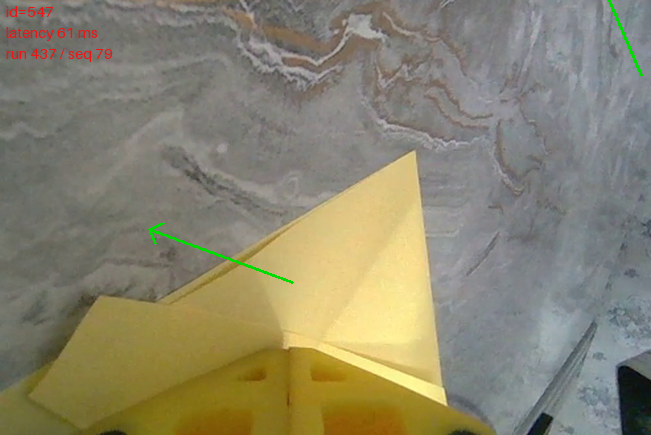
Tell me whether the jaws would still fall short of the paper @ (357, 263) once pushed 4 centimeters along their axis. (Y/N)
N.

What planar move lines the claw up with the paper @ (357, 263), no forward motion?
Right 1.4 centimeters / up 1.4 centimeters.

